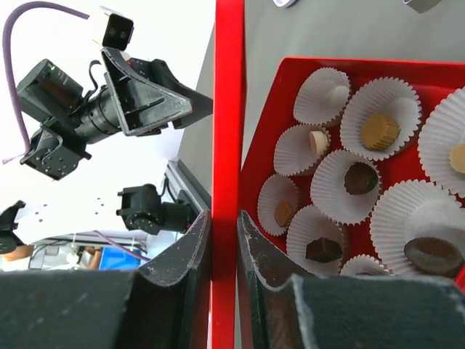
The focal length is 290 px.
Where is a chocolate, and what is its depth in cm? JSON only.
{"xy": [360, 179], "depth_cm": 25.8}
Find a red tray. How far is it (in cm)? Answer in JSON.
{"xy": [433, 80], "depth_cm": 20.8}
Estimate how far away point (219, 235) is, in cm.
12.2
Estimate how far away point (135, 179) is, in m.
0.895
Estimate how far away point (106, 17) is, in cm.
33.9
